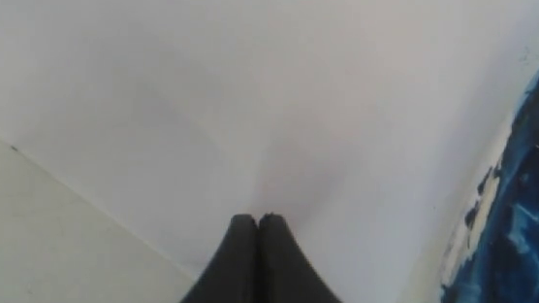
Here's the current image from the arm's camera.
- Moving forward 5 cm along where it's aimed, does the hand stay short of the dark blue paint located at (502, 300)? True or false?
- false
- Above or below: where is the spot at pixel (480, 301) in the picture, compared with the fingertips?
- The spot at pixel (480, 301) appears below the fingertips in the picture.
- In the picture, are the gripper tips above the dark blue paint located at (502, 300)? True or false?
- True.
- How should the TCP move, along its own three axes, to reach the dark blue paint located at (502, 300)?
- Go 8.0 cm to the right, 3.6 cm down and 2.5 cm forward.
